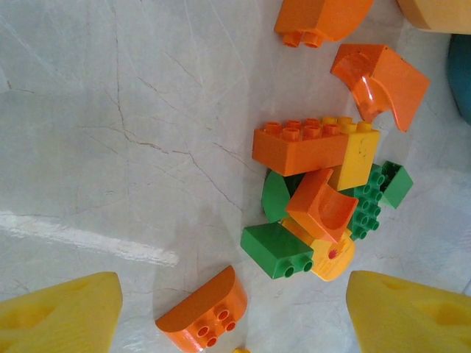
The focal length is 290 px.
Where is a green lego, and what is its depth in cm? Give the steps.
Position in the image: (282, 255)
Endpoints: (245, 227), (301, 270)
Span in pixels = sqrt((301 - 245)^2 + (270 - 227)^2) = 71 px
Physical span ≈ 4.5 cm
Depth = focal length * physical span / span in pixels = 290 * 4.5 / 71 = 18.4 cm
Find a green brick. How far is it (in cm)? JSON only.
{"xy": [275, 195], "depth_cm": 18.6}
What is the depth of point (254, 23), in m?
0.150
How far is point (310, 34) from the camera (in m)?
0.141
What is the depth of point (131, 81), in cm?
13.0
